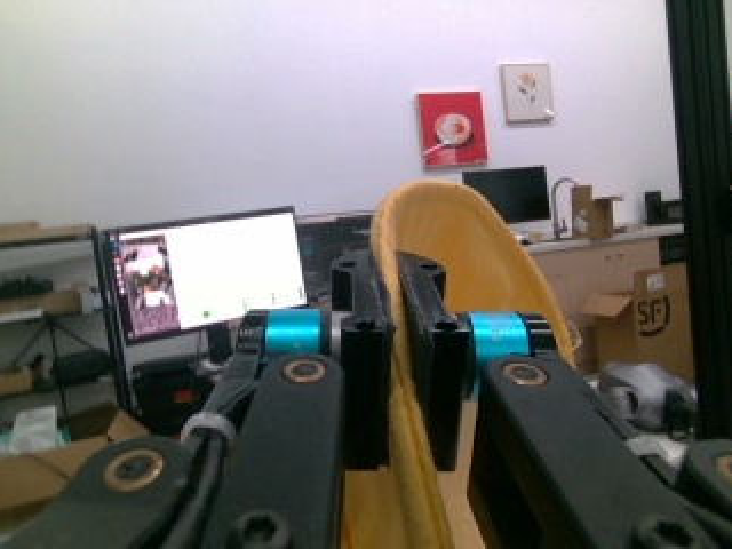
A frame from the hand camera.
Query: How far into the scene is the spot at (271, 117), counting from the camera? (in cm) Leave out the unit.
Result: 305
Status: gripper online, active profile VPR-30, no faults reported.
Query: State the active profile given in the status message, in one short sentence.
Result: The active profile is VPR-30.
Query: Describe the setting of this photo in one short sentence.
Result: It is an indoor workspace with a white wall, shelves, monitors and cardboard boxes.
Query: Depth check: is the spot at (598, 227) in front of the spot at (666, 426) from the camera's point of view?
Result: No.
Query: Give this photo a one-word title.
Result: Gripping
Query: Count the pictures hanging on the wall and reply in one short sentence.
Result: There are two pictures hanging on the wall.
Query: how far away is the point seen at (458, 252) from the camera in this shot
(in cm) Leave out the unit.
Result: 19
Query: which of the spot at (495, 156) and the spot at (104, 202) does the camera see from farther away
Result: spot at (495, 156)
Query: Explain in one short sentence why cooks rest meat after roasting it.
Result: Resting lets the meat hold on to more of its juices when it is cut.
